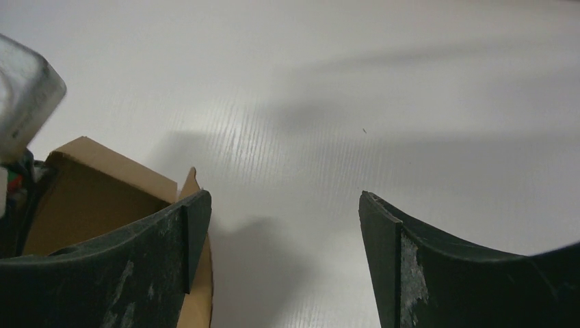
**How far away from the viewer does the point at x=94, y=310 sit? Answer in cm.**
~6 cm

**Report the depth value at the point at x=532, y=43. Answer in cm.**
~25 cm

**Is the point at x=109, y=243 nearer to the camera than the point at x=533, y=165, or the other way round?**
the point at x=109, y=243

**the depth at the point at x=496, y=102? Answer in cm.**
~25 cm

